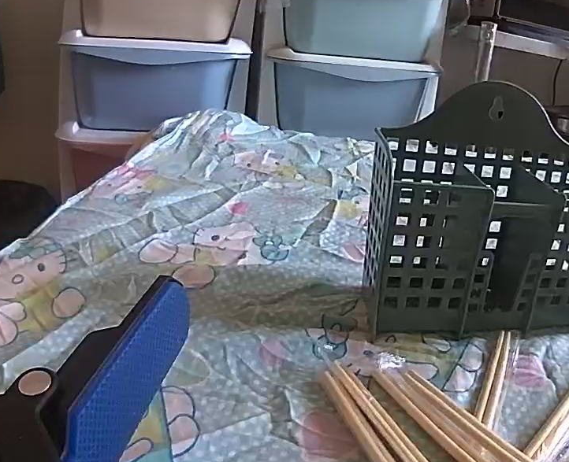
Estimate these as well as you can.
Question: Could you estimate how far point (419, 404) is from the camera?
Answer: 9.5in

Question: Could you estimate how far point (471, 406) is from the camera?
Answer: 9.7in

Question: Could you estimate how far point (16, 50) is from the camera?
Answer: 37.7in

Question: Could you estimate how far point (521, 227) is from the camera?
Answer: 10.8in

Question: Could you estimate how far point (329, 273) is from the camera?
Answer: 14.7in

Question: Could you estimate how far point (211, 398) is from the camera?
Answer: 9.7in

